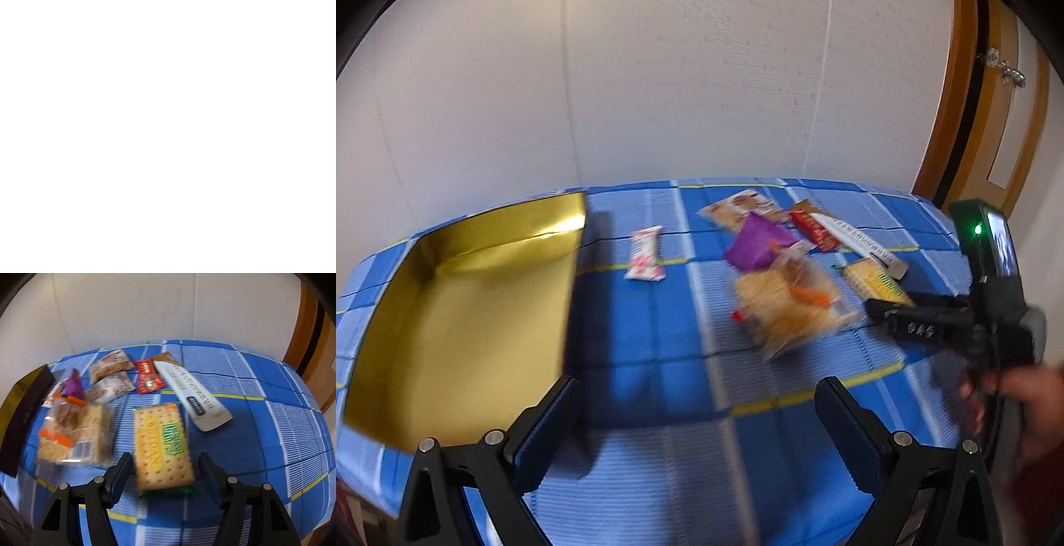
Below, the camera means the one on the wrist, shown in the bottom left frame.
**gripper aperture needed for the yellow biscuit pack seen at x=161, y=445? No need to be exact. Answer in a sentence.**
My estimate is 5 cm.

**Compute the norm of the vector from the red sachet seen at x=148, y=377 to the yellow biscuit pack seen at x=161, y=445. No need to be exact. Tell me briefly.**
Straight line: 11 cm.

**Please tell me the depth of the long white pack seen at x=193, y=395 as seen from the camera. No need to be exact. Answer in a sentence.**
I'd estimate 16 cm.

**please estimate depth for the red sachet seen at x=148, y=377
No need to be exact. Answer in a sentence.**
It's about 17 cm away.

